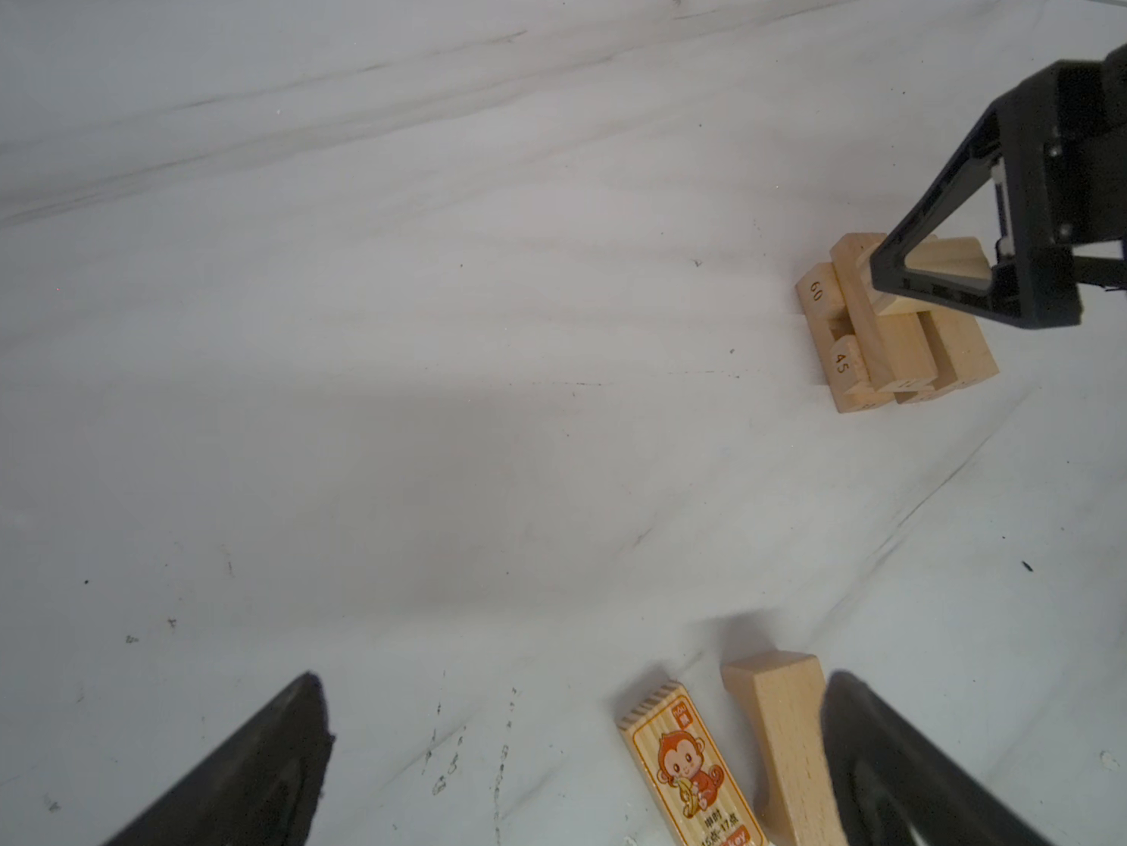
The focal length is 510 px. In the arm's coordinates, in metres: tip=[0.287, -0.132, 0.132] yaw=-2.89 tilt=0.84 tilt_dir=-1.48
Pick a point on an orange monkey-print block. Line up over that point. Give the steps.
Orange monkey-print block: pixel (694, 784)
Where the gripper would land: (521, 662)
Offset right in the picture: about 0.065 m
Offset up in the picture: about -0.040 m
Picture right, in the arm's axes = (cos(yaw), sin(yaw)) = (cos(-2.89), sin(-2.89)) = (-0.969, -0.249)
Picture up, in the arm's axes = (-sin(yaw), cos(yaw)) = (0.249, -0.969)
Move = offset right * picture right + offset up * picture up = 0.065 * (-0.969, -0.249) + (-0.040) * (0.249, -0.969) = (-0.073, 0.023) m
New position = tip + move = (0.287, -0.132) + (-0.073, 0.023) = (0.214, -0.109) m
Distance to move = sqrt((-0.073)^2 + 0.023^2) = 0.077 m
Lined up before the move (within 0.02 m)? 0.077 >= 0.02, so no
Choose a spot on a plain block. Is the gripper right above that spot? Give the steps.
Plain block: pixel (789, 759)
Where the gripper would land: (521, 662)
Offset right in the picture: about 0.096 m
Offset up in the picture: about -0.031 m
Picture right, in the arm's axes = (cos(yaw), sin(yaw)) = (cos(-2.89), sin(-2.89)) = (-0.969, -0.249)
Picture up, in the arm's axes = (-sin(yaw), cos(yaw)) = (0.249, -0.969)
Move = offset right * picture right + offset up * picture up = 0.096 * (-0.969, -0.249) + (-0.031) * (0.249, -0.969) = (-0.101, 0.006) m
New position = tip + move = (0.287, -0.132) + (-0.101, 0.006) = (0.186, -0.126) m
Distance to move = sqrt((-0.101)^2 + 0.006^2) = 0.101 m
Lined up (within 0.02 m)? 0.101 >= 0.02, so no
